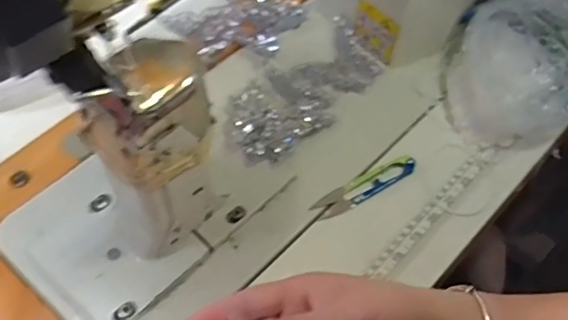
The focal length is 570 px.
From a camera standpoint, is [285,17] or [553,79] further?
[285,17]

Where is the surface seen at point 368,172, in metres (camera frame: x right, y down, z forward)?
(0.077, 0.012, 0.512)

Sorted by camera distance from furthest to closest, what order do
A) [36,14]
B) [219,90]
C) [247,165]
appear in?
[219,90]
[247,165]
[36,14]

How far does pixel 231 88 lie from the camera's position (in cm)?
56.3

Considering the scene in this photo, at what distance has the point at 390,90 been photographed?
560 millimetres

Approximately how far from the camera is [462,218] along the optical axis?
483 mm

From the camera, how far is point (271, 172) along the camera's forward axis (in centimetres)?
51.5

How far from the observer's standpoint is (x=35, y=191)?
20.03 inches

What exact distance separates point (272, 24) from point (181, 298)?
0.281 metres

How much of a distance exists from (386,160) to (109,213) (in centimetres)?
23.9

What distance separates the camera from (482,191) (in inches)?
19.68

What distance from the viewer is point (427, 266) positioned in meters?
0.493

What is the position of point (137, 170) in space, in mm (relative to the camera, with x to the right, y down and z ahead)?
(-87, 7, 364)

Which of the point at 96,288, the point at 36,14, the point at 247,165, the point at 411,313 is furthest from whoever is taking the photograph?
the point at 247,165

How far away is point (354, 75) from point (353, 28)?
48mm

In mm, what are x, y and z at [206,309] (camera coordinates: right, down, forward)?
(-46, 91, 353)

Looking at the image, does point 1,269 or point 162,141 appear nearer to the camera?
point 162,141

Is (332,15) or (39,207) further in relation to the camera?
(332,15)

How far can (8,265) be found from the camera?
18.73 inches

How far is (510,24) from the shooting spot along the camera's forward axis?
0.520 m

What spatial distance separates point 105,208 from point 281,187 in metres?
0.144

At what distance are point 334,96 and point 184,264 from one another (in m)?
0.209

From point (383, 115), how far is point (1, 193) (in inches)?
13.38
